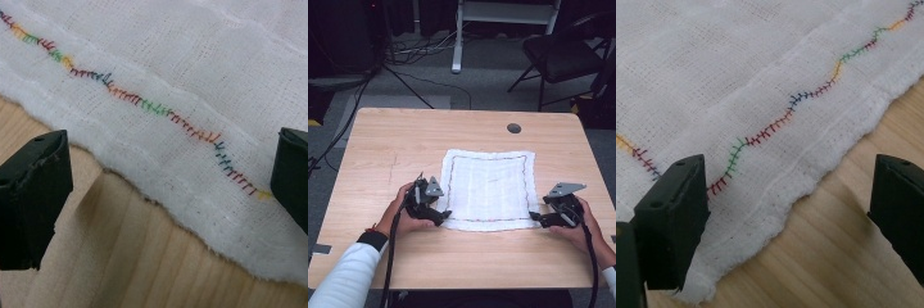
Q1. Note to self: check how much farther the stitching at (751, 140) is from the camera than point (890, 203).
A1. Roughly 3.8 centimeters.

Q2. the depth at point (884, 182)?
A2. Roughly 8.4 centimeters.

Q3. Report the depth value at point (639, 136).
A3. Roughly 11.7 centimeters.

